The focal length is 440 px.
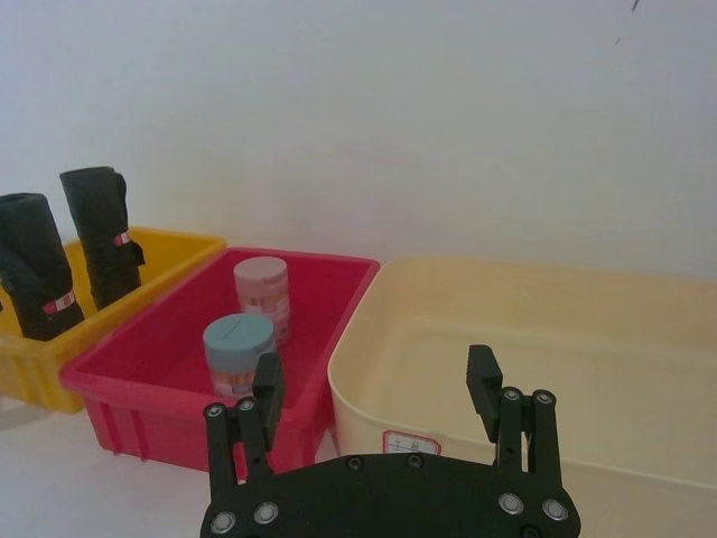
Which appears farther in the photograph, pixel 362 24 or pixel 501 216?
pixel 501 216

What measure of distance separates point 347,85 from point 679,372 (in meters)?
0.423

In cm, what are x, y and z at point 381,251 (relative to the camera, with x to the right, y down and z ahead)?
(2.5, -2.1, 53.3)

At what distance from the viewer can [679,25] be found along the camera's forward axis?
0.347 m

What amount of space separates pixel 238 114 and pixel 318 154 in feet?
0.360

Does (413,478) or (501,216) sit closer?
(413,478)

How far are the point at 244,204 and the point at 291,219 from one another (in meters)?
0.067

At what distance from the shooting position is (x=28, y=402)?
0.359 m

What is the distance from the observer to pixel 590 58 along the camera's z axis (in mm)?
379

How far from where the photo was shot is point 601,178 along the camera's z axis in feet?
1.379

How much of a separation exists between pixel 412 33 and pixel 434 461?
0.416 meters

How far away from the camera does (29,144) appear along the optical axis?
0.649 metres

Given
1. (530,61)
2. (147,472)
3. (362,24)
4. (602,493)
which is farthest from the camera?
(362,24)

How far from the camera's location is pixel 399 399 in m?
0.374

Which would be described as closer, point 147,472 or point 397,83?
point 147,472

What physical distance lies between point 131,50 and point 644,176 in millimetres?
584

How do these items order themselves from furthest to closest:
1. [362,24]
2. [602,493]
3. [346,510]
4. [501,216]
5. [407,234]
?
1. [407,234]
2. [501,216]
3. [362,24]
4. [602,493]
5. [346,510]

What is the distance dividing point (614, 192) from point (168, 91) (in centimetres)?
51.5

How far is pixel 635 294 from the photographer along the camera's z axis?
41.9cm

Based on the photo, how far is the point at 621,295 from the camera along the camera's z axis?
0.423 meters

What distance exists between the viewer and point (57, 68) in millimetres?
576

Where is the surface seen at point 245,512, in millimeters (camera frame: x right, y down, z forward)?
(-27, 56, 101)

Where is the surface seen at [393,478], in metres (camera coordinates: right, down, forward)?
(0.008, 0.052, 0.108)
